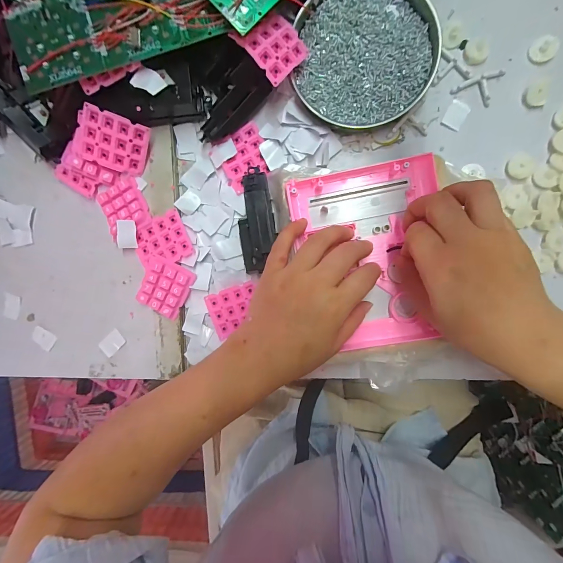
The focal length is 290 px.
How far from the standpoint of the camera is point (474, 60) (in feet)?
0.925

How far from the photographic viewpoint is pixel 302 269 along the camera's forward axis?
0.766 ft

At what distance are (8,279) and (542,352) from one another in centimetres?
51.8

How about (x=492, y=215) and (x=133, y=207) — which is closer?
(x=492, y=215)

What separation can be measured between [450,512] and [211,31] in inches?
17.03

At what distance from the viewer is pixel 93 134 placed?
28.3 centimetres

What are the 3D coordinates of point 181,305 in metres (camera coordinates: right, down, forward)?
(-0.109, 0.026, 0.317)

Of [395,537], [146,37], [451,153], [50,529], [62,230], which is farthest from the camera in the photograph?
[62,230]

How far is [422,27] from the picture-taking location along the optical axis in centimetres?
27.1

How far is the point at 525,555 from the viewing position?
0.196 m

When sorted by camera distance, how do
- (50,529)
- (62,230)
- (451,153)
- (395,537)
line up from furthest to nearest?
(62,230), (451,153), (50,529), (395,537)

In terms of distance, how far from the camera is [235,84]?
0.908ft

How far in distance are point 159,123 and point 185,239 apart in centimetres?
12.5

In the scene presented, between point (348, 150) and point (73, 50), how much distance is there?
0.263 m

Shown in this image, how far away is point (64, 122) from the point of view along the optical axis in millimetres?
296

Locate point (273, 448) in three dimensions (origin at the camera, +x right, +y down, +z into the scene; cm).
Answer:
(-1.0, 20.9, 36.4)

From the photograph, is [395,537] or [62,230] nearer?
[395,537]

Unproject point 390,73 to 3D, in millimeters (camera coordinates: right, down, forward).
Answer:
(102, -195, 273)

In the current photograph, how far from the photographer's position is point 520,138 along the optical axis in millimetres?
285

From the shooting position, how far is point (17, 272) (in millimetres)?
341

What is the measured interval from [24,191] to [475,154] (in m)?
0.491

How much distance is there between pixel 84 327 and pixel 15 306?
93 millimetres

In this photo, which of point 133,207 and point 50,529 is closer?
point 50,529
